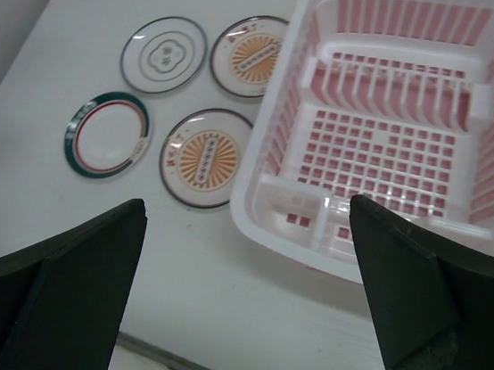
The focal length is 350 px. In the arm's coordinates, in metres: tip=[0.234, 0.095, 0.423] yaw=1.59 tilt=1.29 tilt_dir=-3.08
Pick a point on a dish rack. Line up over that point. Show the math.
Dish rack: pixel (403, 100)
Going straight down, the gripper lands at: (307, 280)
Offset right in the image: about 0.163 m
Offset up in the image: about 0.242 m
Image right, in the arm's axes = (cos(yaw), sin(yaw)) = (cos(1.59), sin(1.59)) = (-0.019, 1.000)
Image up, in the arm's axes = (-sin(yaw), cos(yaw)) = (-1.000, -0.019)
Move = offset right * image right + offset up * image up = 0.163 * (-0.019, 1.000) + 0.242 * (-1.000, -0.019) = (-0.245, 0.158) m
Target = tip + move = (0.234, 0.095) + (-0.245, 0.158) = (-0.011, 0.253) m
Length of the move = sqrt((-0.245)^2 + 0.158^2) = 0.292 m
Lined up before moving (within 0.02 m)? 0.292 >= 0.02, so no
